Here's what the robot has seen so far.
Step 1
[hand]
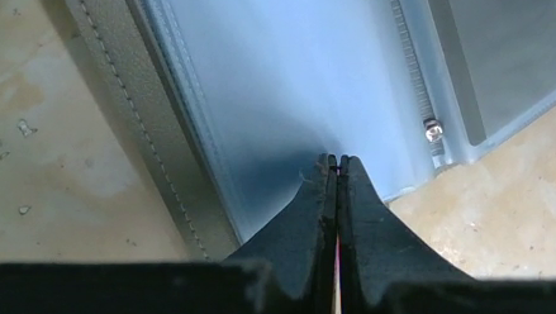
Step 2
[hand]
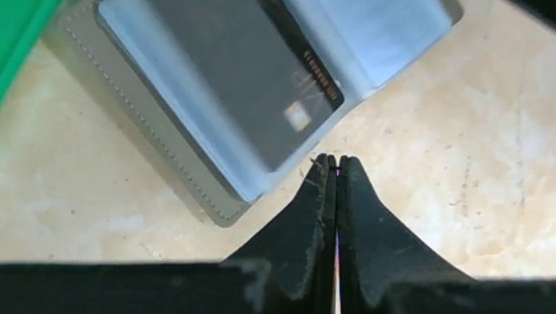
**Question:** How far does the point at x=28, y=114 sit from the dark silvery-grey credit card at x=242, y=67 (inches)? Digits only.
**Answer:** 3.2

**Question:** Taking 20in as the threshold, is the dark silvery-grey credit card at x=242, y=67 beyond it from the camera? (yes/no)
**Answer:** No.

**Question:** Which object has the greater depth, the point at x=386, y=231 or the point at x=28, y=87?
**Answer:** point at x=28, y=87

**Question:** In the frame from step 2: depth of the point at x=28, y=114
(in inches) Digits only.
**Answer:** 8.4

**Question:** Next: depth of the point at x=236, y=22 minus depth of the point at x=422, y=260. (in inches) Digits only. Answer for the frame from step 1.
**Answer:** 2.0

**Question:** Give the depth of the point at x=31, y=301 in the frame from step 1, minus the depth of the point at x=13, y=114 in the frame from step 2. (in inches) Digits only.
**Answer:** -7.0

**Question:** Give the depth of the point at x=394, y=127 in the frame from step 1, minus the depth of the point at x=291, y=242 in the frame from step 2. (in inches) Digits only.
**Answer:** 2.7

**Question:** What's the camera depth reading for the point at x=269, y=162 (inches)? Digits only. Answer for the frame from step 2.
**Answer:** 8.7

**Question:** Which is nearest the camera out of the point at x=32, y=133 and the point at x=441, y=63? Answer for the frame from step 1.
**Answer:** point at x=32, y=133

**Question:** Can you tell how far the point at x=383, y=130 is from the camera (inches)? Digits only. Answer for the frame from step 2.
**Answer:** 10.3

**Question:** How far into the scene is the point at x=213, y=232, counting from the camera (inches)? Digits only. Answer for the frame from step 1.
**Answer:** 5.9

